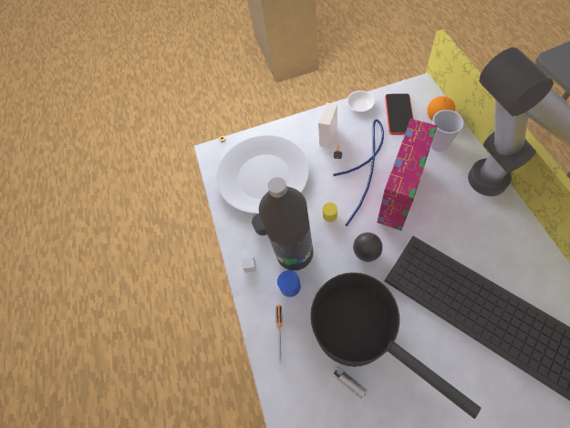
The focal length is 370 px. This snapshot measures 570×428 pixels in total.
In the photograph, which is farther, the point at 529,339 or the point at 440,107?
the point at 440,107

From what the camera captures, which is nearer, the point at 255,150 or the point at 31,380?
the point at 255,150

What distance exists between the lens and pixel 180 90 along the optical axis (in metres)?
2.123

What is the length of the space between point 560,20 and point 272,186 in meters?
2.469

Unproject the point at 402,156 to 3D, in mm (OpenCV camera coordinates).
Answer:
(253, -124, 775)

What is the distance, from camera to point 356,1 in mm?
2324

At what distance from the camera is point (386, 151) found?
3.207 ft

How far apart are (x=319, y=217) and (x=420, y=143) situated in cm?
29.6

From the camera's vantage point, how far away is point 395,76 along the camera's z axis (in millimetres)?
1996

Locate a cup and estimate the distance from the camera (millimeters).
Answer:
[447,124], 936 millimeters

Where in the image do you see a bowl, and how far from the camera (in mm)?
(360, 101), 1061 mm

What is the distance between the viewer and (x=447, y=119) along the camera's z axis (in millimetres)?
923

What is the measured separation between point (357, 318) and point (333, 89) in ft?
4.974

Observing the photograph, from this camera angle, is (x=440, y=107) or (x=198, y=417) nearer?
(x=440, y=107)

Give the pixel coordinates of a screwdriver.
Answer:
[279,326]

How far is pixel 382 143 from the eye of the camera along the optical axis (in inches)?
38.79

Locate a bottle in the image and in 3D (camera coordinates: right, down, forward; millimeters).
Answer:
(287,224), at (5, 19, 650)

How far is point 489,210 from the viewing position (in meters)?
0.867

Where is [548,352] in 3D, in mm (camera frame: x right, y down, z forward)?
(519, 274, 703)

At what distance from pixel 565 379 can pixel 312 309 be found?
50.3cm

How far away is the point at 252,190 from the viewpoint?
96.8 centimetres
